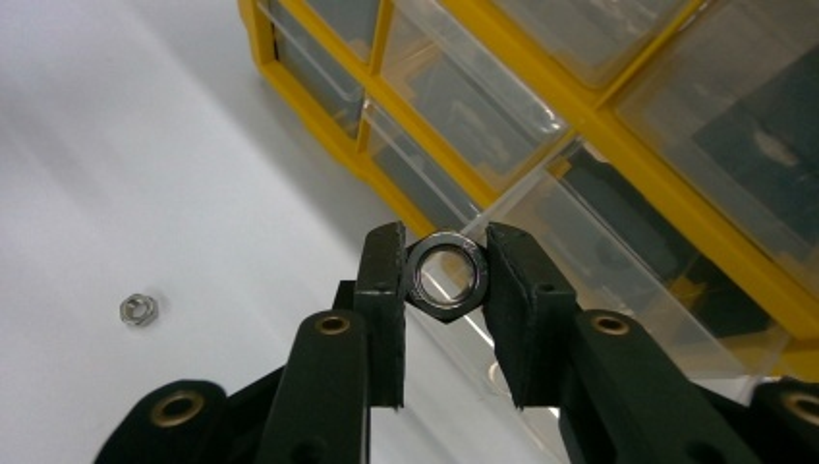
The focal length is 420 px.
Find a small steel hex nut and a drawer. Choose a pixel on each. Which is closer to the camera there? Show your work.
Small steel hex nut: at (138, 308), depth ≈ 30.1 cm
Drawer: at (721, 105), depth ≈ 14.2 cm
Depths: 14.2 < 30.1
Closer to the camera: drawer
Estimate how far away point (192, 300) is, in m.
0.315
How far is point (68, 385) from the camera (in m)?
0.279
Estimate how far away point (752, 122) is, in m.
0.139
